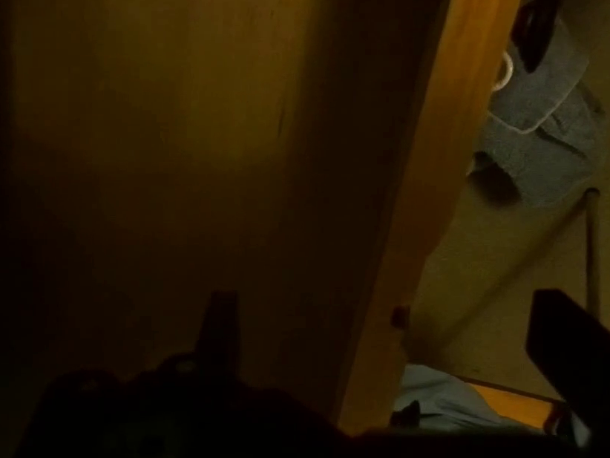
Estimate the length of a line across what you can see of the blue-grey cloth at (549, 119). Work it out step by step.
True span ≈ 19.0 cm
Edges: (525, 203), (573, 42)
Span in the image = √((573 - 525)² + (203 - 42)²) = 168 px
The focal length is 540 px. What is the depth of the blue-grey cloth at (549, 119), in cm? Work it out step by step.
Distance from the camera = focal length × true span / span in the image = 540 × 19.0 / 168 = 61.1 cm
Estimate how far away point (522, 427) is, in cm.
48.4
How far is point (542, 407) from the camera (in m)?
0.50
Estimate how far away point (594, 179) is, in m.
0.74
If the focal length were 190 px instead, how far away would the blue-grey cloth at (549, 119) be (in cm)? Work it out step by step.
Distance from the camera = focal length × true span / span in the image = 190 × 19.0 / 168 = 21.5 cm
